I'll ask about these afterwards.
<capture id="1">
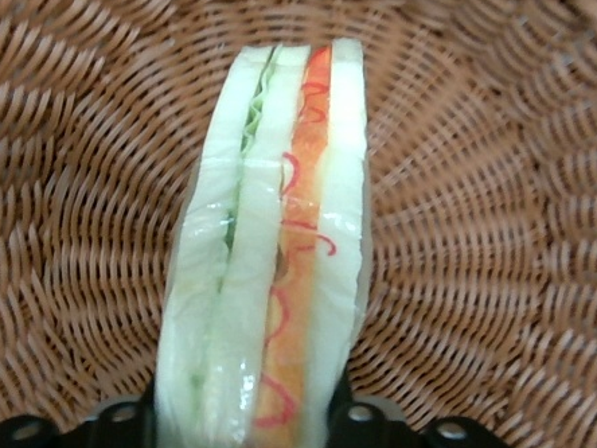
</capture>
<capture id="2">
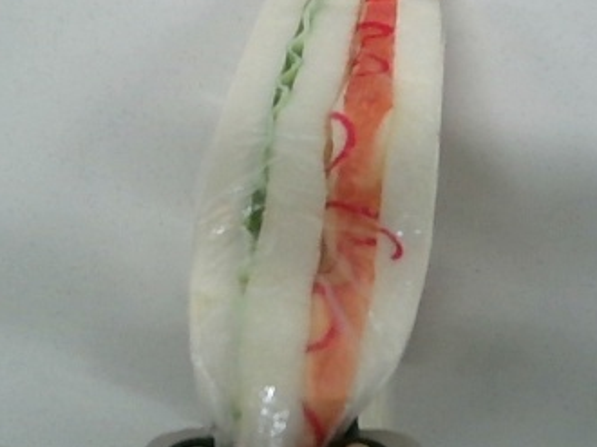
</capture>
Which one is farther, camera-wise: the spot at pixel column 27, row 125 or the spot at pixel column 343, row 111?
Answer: The spot at pixel column 27, row 125.
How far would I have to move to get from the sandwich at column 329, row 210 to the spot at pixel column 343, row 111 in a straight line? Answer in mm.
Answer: 27 mm.
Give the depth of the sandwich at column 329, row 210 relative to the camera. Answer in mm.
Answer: 146 mm.
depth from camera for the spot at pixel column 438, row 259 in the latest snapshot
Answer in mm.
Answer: 226 mm.
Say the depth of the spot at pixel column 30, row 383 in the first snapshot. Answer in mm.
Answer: 221 mm.
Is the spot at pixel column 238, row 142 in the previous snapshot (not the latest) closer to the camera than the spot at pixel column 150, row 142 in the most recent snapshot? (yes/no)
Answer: Yes.
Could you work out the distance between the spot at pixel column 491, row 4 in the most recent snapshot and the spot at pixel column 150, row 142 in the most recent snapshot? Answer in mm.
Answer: 115 mm.
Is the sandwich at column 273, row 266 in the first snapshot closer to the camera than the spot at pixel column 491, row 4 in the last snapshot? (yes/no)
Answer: Yes.
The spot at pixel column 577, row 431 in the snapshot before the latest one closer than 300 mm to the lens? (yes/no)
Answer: Yes.
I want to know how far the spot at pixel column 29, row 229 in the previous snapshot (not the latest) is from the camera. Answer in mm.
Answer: 224 mm.
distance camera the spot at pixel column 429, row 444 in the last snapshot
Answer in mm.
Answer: 246 mm.
